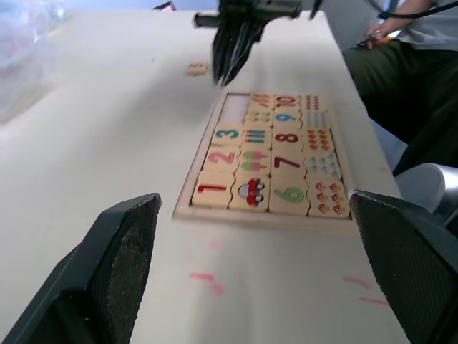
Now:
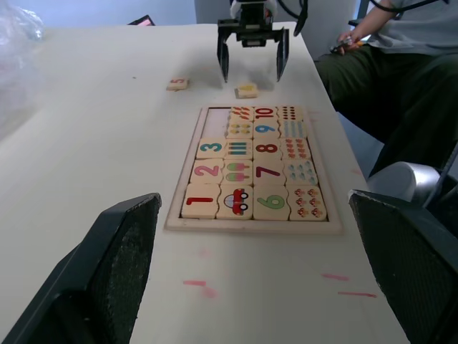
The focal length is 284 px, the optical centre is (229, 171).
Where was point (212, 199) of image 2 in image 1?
[225, 188]
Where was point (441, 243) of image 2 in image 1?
on the gripper
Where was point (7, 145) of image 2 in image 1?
[20, 121]
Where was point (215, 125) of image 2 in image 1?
[233, 112]
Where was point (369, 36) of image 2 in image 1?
[399, 31]
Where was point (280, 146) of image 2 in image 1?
[301, 136]
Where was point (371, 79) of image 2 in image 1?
[398, 76]
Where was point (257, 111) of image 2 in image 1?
[278, 99]
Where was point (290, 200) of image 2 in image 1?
[310, 194]
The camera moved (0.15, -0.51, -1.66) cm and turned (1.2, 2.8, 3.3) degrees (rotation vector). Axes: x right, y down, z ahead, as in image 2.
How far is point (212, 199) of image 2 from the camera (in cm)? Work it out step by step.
Match in image 1: (225, 188)
Lens distortion: small
Corrected for the turn = (225, 188) rotated by (-1.2, -2.8, -3.3) degrees = (212, 195)
Parallax in y = 195 - 199 = -4 px, too small to triangulate
Estimated depth: about 23.3 cm
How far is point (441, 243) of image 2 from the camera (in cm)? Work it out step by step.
Match in image 1: it moves with the camera, so can't triangulate
Estimated depth: about 6.3 cm
